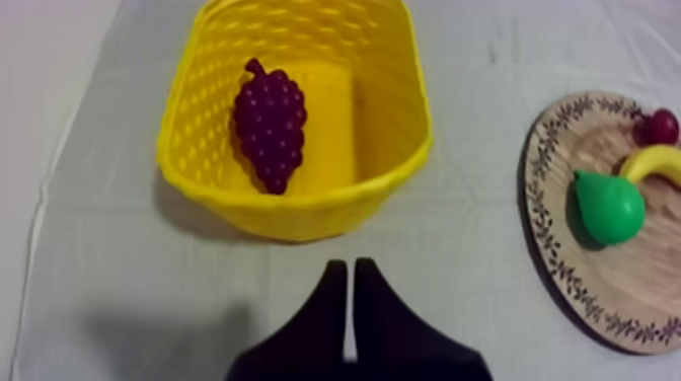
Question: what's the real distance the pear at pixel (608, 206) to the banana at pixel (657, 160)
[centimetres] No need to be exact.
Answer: 13 centimetres

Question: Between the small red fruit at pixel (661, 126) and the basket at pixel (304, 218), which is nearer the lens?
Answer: the basket

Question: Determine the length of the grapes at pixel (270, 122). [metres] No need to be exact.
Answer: 0.11 metres

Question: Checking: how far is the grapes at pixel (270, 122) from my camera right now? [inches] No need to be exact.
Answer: 13 inches

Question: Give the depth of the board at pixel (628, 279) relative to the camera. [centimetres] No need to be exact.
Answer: 32 centimetres

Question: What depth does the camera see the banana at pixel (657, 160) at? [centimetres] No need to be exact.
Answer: 34 centimetres

